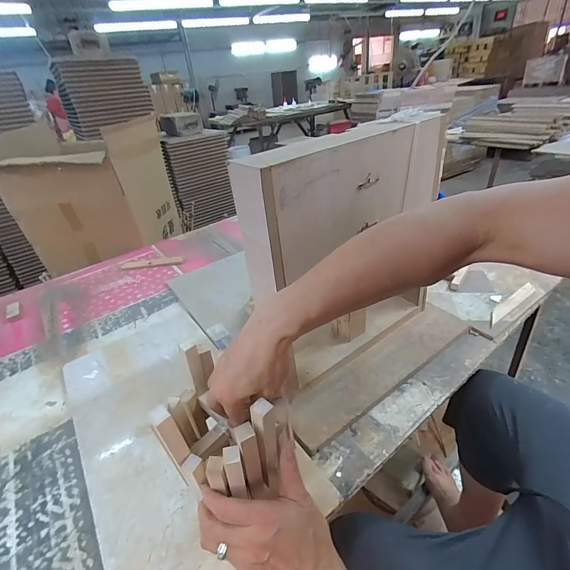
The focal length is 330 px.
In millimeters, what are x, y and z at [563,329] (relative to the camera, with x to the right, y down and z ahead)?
(1258, 200, 1492)

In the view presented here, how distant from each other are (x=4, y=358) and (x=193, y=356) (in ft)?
2.178

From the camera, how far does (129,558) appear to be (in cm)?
43.6

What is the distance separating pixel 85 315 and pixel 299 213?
2.516ft

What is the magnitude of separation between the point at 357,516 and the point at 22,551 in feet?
1.587

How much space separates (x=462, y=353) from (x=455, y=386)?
8.5cm

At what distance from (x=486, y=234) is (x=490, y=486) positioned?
0.647 m

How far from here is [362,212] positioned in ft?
1.723

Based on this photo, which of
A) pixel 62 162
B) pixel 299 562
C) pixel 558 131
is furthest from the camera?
pixel 558 131

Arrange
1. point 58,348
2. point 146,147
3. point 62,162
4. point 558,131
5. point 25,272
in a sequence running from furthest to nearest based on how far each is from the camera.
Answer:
point 25,272
point 558,131
point 146,147
point 62,162
point 58,348

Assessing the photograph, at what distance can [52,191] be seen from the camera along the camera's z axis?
3.525ft

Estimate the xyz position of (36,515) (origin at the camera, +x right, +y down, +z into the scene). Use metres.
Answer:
(-0.376, 0.349, 0.500)

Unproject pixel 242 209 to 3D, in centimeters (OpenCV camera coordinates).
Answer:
(-6.0, -10.8, 46.8)

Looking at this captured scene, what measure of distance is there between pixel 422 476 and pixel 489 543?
1.836 feet

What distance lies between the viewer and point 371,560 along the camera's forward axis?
17.86 inches

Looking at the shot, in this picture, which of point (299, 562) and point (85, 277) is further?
point (85, 277)

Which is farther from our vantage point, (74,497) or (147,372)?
(147,372)

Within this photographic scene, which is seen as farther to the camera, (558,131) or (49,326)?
(558,131)

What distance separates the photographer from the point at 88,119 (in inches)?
73.05

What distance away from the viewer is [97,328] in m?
0.875

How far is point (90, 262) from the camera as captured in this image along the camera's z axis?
4.062ft

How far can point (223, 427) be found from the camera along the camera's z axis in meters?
0.435

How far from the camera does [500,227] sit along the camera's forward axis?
312mm
